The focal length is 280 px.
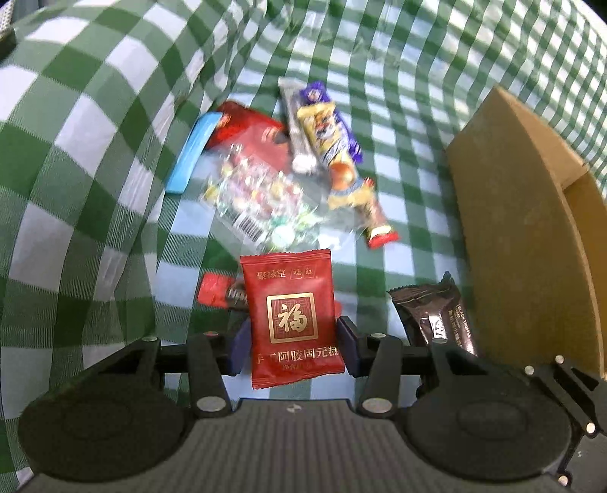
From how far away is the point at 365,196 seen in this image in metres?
0.247

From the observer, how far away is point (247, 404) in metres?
0.061

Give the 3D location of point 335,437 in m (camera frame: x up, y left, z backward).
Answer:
(-0.039, -0.009, -0.050)

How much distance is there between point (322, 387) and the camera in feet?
0.590

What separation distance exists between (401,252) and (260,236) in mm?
130

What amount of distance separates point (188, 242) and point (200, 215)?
0.084 ft

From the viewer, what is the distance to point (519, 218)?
0.649 ft

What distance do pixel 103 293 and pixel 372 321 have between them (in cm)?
19.0

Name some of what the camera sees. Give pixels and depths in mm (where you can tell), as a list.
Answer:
- clear candy bag (257, 197)
- red sachet (216, 289): 191 mm
- red pack (255, 132): 260 mm
- small red-tipped stick (375, 220): 244 mm
- blue bar (190, 151): 230 mm

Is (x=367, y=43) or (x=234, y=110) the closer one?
(x=234, y=110)

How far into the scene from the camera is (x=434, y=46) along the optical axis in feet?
1.134

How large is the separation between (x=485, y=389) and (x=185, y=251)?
202 millimetres

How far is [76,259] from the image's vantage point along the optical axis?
107 mm

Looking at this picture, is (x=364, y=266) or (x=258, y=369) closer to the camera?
(x=258, y=369)

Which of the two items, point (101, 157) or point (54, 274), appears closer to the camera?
point (54, 274)

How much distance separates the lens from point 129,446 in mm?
41

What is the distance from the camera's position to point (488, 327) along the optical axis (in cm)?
21.7

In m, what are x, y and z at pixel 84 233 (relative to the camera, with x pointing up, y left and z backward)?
(0.011, 0.104, -0.111)
